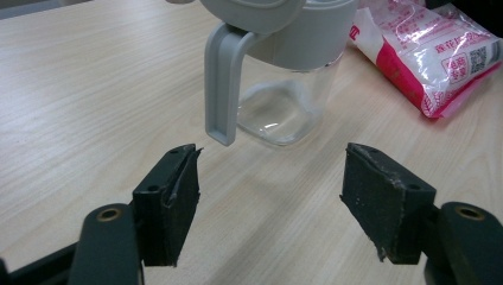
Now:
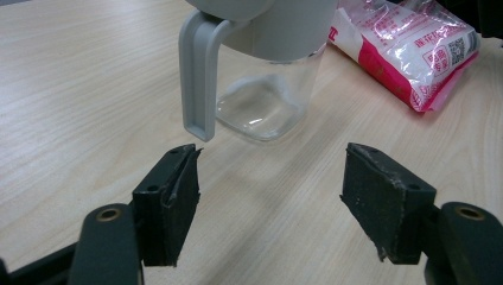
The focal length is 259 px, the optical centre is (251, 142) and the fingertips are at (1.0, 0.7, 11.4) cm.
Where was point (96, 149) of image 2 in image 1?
[122, 151]
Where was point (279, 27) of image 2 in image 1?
[300, 38]
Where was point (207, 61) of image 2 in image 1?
[231, 71]
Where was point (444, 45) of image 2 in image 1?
[465, 53]
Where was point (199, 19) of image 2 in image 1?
[224, 31]
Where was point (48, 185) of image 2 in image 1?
[79, 185]
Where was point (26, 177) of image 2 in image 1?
[59, 177]
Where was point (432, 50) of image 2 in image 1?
[451, 56]
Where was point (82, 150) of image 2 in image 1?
[109, 152]
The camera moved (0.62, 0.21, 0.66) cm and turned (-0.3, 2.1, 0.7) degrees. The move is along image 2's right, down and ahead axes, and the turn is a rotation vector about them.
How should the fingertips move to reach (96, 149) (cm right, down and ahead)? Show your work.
Match in image 1: (122, 151)
Lens distortion: small
With the camera's turn undone = (122, 151) rotated by (0.3, -2.1, -0.7) degrees = (110, 151)
Disparity in x = 110 − 96 = 14 px
Pixels from centre = 110 − 251 = -141 px
Depth = (focal length × move right − pixels from centre × move ahead) ÷ disparity = (259 × 0.62 − (-141) × 0.66) ÷ 14 = (160.58 − (-93.06)) ÷ 14 = 253.64 ÷ 14 = 18.1 cm
Right of the camera ≈ -11.0 cm
Down from the camera ≈ 0.4 cm
Offset = (right, down, depth) − fingertips = (-11.0, 0.4, 18.1) − (1.0, 0.7, 11.4) = (-12.0, -0.3, 6.7) cm
Would the fingertips close on that exact spot? no
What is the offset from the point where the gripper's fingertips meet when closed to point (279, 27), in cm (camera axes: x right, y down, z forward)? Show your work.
Match in image 1: (300, 38)
Lens distortion: small
With the camera's turn undone = (300, 38) rotated by (0.3, -2.1, -0.7) degrees = (289, 37)
Disparity in x = 289 − 279 = 10 px
Pixels from centre = 289 − 251 = 38 px
Depth = (focal length × move right − pixels from centre × move ahead) ÷ disparity = (259 × 0.62 − 38 × 0.66) ÷ 10 = (160.58 − 25.08) ÷ 10 = 135.5 ÷ 10 = 13.6 cm
Right of the camera = (x − centre x) × depth ÷ focal length = (279 − 251) × 13.6 ÷ 259 = 1.5 cm
Down from the camera = (y − centre y) × depth ÷ focal length = (27 − 142) × 13.6 ÷ 259 = -6.0 cm
Offset = (right, down, depth) − fingertips = (1.5, -6.0, 13.6) − (1.0, 0.7, 11.4) = (0.5, -6.7, 2.2) cm
Would the fingertips close on that exact spot? no
